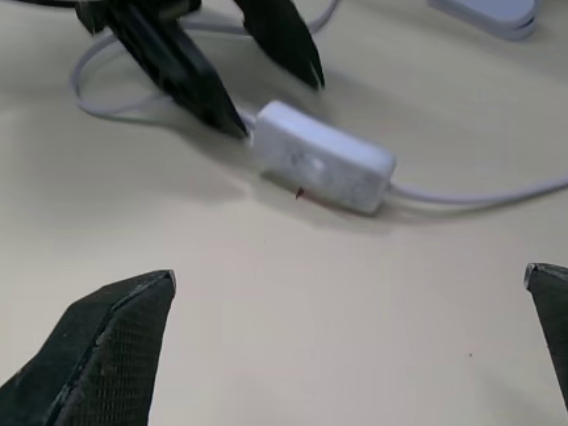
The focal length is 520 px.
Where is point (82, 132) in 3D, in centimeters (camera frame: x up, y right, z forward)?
(4.2, -10.5, 27.4)

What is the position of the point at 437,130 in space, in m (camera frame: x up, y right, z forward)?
(0.039, 0.073, 0.248)

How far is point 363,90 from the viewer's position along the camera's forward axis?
10.77 inches

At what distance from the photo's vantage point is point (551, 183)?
0.711ft

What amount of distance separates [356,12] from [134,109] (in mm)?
149

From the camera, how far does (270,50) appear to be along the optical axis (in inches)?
10.23

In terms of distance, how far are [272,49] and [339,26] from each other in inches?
3.01

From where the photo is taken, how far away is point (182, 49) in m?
0.223

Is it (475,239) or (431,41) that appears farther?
(431,41)

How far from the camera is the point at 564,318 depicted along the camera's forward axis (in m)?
0.087

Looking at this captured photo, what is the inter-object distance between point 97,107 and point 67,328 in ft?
0.759

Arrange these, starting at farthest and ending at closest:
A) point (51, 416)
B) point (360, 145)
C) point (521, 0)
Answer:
1. point (521, 0)
2. point (360, 145)
3. point (51, 416)

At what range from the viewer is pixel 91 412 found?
0.214 feet

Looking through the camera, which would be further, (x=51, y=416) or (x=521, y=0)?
(x=521, y=0)

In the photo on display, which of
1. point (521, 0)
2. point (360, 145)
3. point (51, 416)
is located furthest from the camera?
point (521, 0)

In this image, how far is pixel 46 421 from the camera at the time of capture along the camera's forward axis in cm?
5.8

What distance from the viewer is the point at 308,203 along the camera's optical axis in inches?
9.05

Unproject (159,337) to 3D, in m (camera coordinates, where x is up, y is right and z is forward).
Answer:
(-0.023, -0.023, 0.095)

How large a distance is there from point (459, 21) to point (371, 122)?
108 millimetres

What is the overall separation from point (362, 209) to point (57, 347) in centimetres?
16.2

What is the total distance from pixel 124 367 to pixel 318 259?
0.454 ft

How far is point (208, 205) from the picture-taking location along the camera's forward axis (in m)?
0.235

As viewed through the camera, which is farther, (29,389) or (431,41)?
(431,41)
